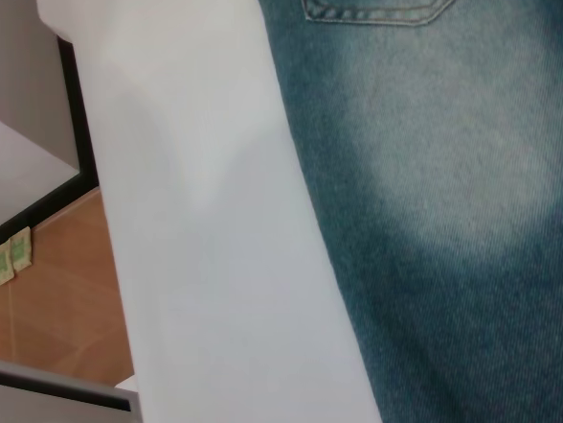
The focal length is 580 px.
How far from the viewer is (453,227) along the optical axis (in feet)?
0.786

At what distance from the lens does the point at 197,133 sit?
12.84 inches

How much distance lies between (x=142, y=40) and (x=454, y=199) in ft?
0.786

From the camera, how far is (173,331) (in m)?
0.278

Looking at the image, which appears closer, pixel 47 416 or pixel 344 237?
pixel 344 237

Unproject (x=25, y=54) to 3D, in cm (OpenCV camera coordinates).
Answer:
(-69.7, -42.8, 161.9)

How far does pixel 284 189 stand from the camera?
28.4cm

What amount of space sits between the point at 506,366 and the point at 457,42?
0.150m

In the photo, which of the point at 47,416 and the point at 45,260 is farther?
the point at 45,260

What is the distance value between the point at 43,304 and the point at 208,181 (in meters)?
1.319

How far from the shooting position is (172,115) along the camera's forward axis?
1.120 feet

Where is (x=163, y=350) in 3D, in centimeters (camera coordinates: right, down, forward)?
(-5.6, 6.6, 27.6)

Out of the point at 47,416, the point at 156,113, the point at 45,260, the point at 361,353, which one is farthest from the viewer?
the point at 45,260

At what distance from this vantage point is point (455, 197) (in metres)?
0.245

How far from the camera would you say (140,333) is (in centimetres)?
28.6

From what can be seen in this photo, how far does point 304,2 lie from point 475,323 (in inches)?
7.92

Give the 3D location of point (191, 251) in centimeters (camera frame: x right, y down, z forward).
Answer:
(-4.6, 2.0, 29.3)

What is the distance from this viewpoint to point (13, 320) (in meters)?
1.498

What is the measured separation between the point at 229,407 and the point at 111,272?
124.0cm

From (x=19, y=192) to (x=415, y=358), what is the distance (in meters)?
1.506

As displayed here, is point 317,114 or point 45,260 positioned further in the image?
point 45,260

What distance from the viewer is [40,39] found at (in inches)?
69.15

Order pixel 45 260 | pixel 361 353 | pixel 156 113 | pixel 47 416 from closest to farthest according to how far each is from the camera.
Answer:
pixel 361 353 → pixel 156 113 → pixel 47 416 → pixel 45 260
